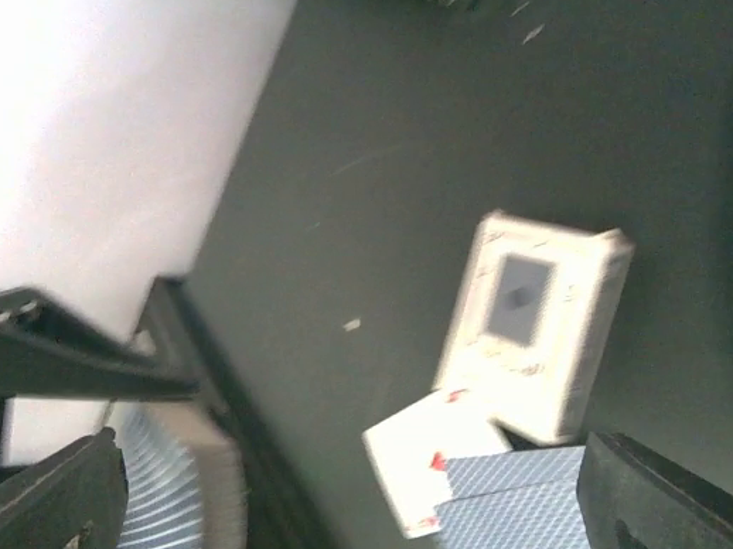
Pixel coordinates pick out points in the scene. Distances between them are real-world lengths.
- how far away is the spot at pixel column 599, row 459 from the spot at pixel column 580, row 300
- 158 mm or so.
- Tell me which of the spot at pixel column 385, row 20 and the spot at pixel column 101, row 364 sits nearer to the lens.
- It looks like the spot at pixel column 101, row 364 is nearer.
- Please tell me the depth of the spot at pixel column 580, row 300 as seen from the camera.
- Estimated at 236 mm.
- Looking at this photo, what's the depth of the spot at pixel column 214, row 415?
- Roughly 466 mm.
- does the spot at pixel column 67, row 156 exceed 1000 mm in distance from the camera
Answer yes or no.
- No
